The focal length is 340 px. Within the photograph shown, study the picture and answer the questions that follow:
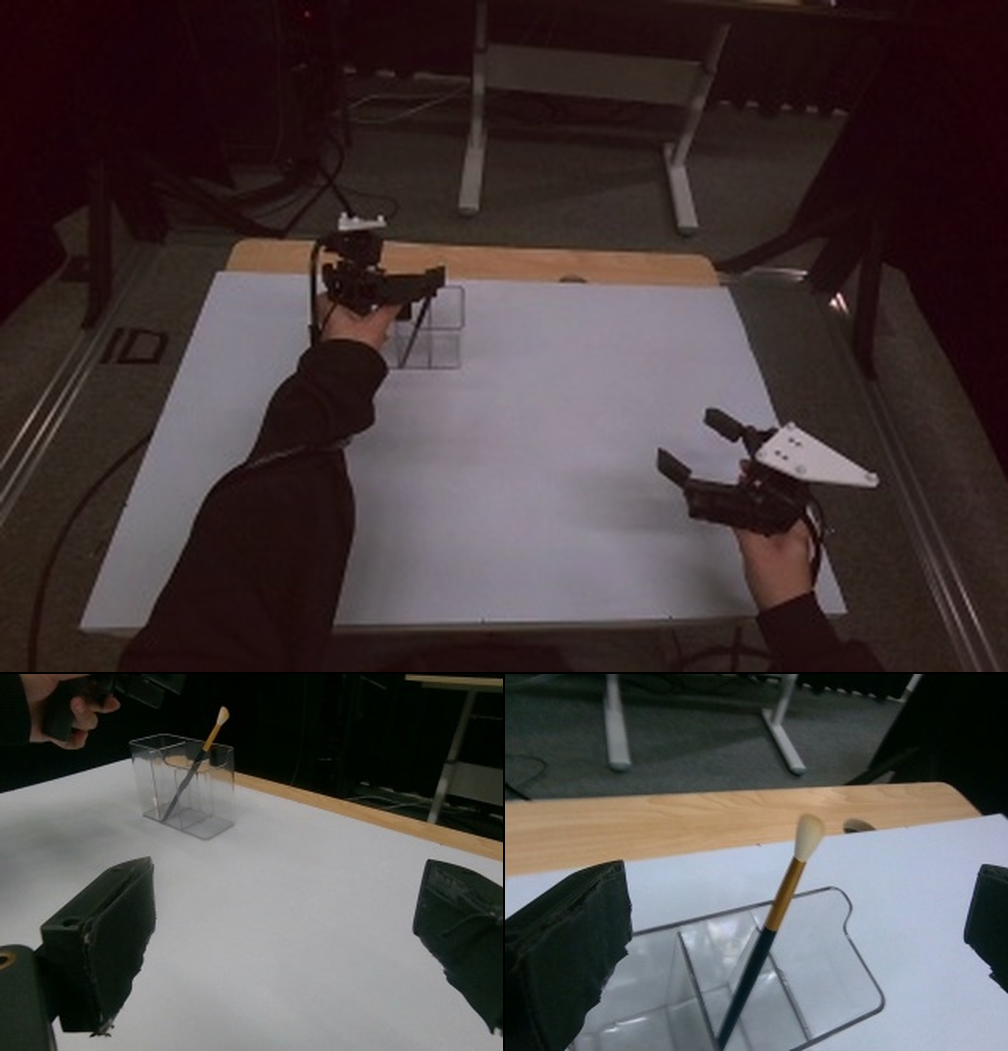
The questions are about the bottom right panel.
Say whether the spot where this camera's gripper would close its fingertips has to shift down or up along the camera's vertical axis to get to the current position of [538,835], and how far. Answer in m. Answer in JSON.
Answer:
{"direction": "up", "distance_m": 0.031}

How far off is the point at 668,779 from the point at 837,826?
1056 mm

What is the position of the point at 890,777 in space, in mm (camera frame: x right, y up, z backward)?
(621, 396, -1555)

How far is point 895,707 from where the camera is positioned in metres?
2.373

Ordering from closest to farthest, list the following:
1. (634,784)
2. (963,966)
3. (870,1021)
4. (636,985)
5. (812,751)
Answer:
(636,985) < (870,1021) < (963,966) < (634,784) < (812,751)

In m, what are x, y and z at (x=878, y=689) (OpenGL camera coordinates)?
(0.833, 1.187, -2.296)

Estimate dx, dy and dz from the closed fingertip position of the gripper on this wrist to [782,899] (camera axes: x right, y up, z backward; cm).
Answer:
(-0.1, -0.9, -3.9)

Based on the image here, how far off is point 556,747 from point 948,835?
136.9 centimetres

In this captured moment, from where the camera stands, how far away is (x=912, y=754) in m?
1.342

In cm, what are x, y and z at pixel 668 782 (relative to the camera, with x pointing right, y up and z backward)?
(-33.3, 30.4, -131.6)

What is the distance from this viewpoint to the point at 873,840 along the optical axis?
1.228ft

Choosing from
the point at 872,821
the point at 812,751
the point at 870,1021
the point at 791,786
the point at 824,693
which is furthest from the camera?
the point at 824,693

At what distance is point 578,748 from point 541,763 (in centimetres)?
14.6

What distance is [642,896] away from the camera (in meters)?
0.261

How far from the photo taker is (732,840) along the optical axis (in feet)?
1.142

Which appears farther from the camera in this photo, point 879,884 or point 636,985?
point 879,884

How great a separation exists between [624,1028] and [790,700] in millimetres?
2107

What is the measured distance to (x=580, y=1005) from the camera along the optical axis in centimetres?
6.7

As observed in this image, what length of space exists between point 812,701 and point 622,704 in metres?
1.113

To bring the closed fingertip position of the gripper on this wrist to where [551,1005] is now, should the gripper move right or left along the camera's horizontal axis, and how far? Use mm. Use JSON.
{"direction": "left", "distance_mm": 48}

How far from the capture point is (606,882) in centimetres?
7.7

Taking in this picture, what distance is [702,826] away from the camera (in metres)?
0.347

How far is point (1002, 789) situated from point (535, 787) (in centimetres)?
152.8

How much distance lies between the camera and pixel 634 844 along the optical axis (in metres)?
0.313

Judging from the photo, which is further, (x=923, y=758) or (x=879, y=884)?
(x=923, y=758)

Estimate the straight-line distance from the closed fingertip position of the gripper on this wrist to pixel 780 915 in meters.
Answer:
0.044

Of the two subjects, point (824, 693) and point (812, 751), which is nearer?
point (812, 751)
